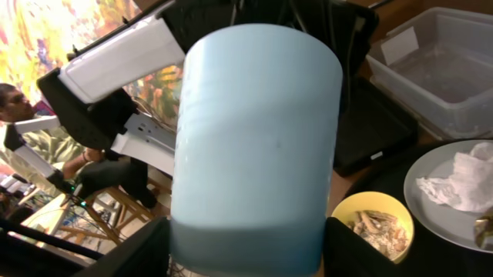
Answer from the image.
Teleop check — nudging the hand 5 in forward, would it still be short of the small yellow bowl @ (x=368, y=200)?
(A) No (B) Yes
B

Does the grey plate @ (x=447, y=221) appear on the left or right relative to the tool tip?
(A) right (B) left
A

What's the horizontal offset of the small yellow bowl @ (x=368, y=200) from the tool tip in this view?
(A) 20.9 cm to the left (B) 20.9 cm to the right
B

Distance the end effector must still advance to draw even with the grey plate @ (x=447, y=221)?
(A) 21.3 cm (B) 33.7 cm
A

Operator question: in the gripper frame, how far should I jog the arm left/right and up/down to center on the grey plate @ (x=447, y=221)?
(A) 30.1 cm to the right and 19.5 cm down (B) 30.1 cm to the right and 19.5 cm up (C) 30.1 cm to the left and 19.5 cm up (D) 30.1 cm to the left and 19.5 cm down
A

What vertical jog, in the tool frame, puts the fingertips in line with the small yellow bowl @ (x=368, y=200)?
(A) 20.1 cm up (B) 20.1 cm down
B

